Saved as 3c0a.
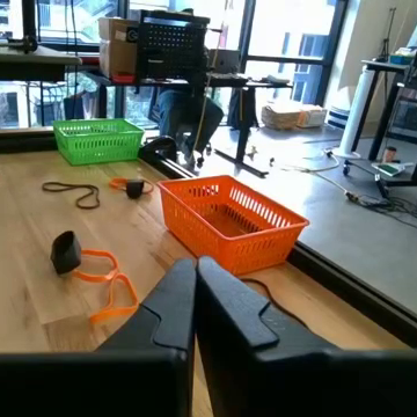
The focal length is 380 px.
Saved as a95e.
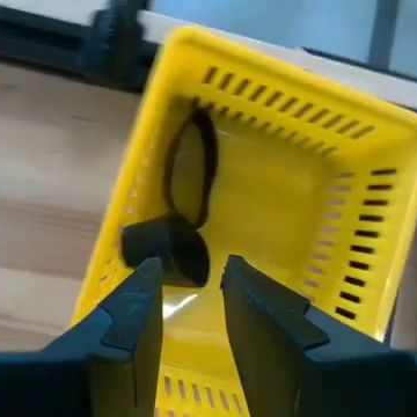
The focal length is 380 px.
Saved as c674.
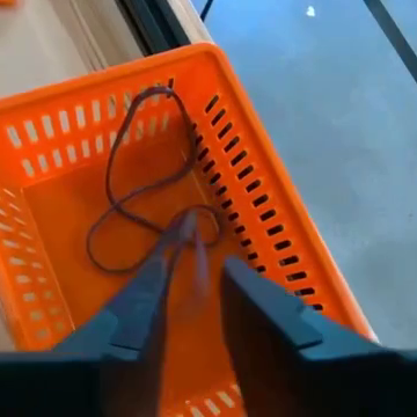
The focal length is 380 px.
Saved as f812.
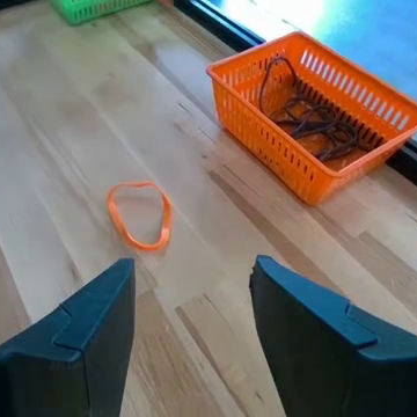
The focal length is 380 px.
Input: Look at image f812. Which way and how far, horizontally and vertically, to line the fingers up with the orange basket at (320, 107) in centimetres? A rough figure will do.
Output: The offset is 14cm to the right and 2cm up.
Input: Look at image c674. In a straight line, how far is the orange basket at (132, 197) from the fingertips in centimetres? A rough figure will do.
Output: It's 9cm.
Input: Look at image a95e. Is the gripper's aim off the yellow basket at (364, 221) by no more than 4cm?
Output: no
